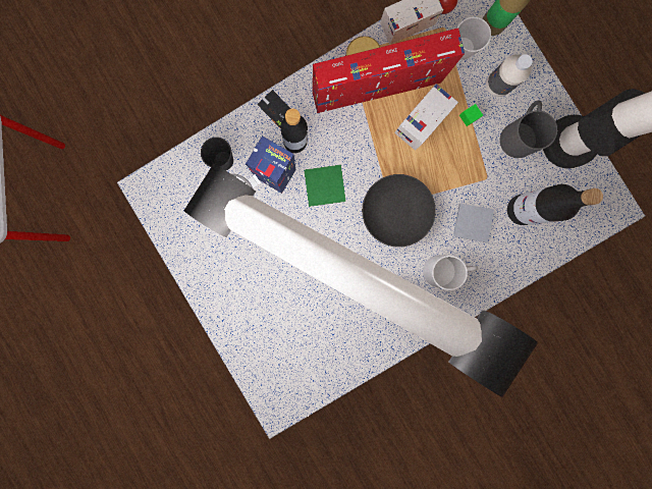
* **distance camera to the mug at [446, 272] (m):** 1.23
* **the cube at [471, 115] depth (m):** 1.21
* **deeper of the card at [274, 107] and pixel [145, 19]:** pixel [145, 19]
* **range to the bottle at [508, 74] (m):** 1.14
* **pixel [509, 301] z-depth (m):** 2.01
